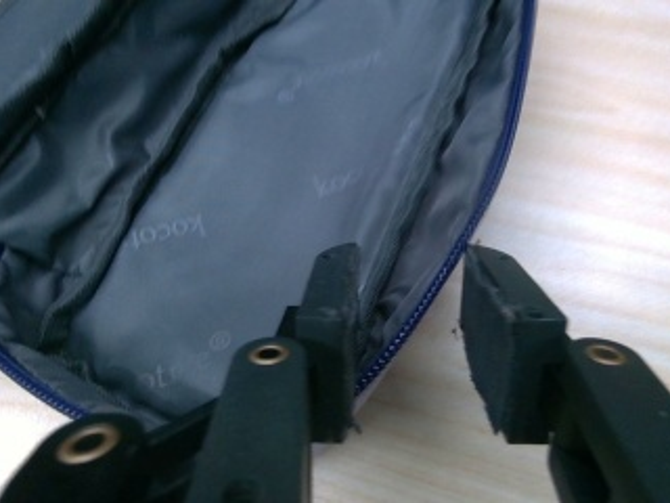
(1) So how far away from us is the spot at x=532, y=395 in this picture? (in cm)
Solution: 7.1 centimeters
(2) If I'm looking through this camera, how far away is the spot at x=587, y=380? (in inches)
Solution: 2.4 inches
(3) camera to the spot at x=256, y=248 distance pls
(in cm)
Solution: 16.1 centimeters
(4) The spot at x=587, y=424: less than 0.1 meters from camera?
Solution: Yes
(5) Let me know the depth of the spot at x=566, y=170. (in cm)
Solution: 15.5 centimeters
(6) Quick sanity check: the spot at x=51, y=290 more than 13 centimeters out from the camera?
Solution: Yes
